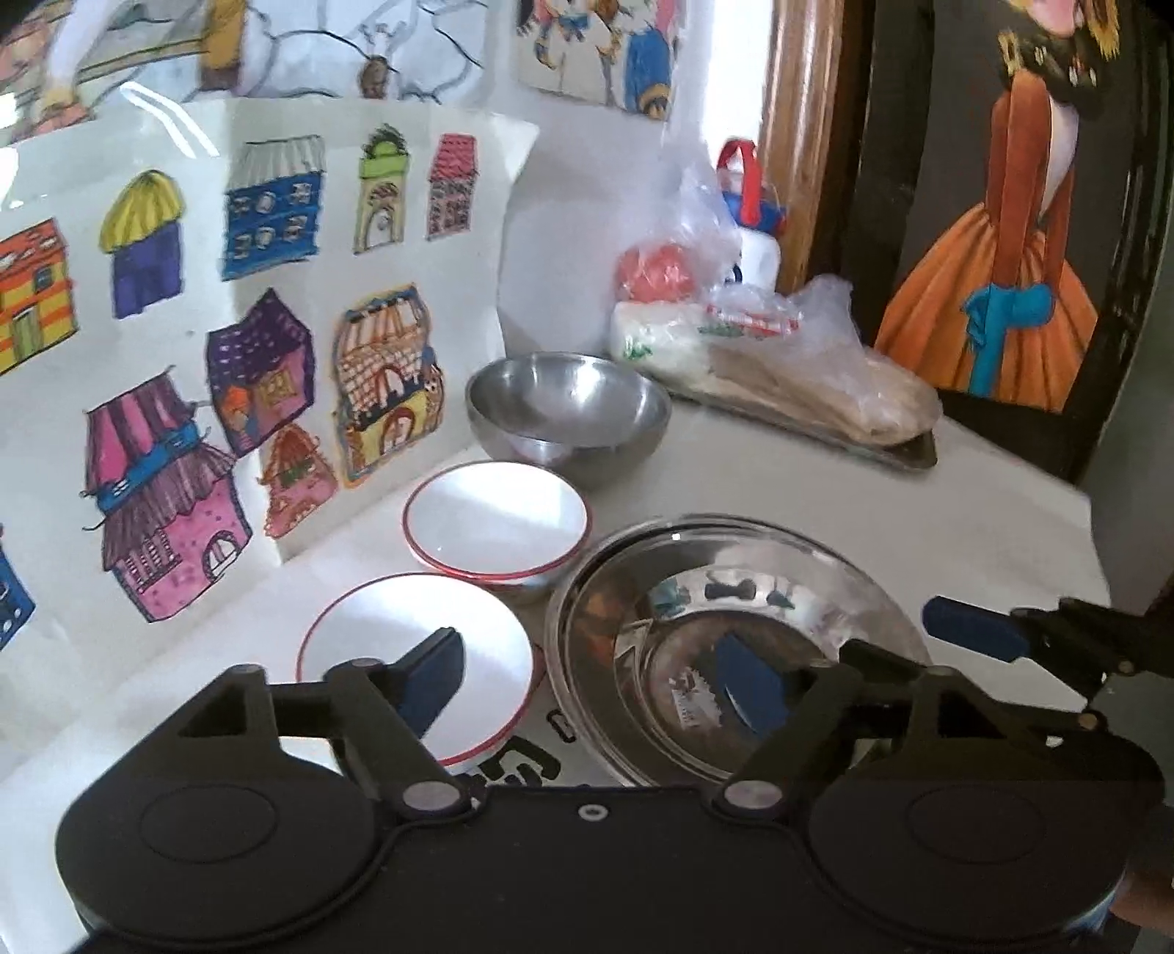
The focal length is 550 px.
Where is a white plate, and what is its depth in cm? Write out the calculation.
Location: (495, 521)
Edge pixels: (403, 521), (590, 521)
Size in the image = 590 - 403 = 187 px
Real size: about 9.1 cm
Distance = focal length * real size / size in the image = 550 * 9.1 / 187 = 26.8 cm
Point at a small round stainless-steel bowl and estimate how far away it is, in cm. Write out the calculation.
Location: (577, 415)
Edge pixels: (469, 381), (658, 445)
Size in the image = sqrt((658 - 469)^2 + (445 - 381)^2) = 200 px
Real size: about 12.7 cm
Distance = focal length * real size / size in the image = 550 * 12.7 / 200 = 34.9 cm
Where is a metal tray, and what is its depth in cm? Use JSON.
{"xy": [915, 455], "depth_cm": 40.7}
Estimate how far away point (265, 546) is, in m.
0.26
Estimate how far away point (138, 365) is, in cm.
16.0
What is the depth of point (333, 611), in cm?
20.1
